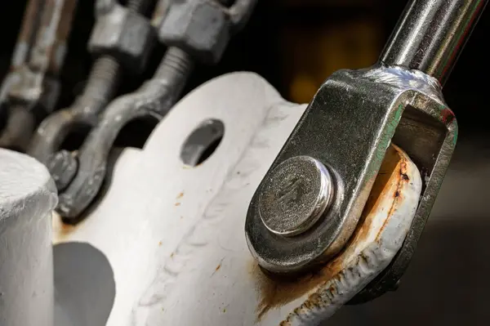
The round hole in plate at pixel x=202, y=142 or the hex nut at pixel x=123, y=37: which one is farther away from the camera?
The hex nut sits farther back.
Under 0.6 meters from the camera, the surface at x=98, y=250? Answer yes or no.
Yes.
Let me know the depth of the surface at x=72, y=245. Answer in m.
Its depth is about 0.423 meters.
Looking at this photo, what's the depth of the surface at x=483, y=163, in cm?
About 47.4 centimeters from the camera.
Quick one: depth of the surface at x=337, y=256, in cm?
Approximately 32.1 centimeters.
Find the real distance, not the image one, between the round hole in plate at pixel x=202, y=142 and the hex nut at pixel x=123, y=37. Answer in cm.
Looks like 10.9 centimeters.
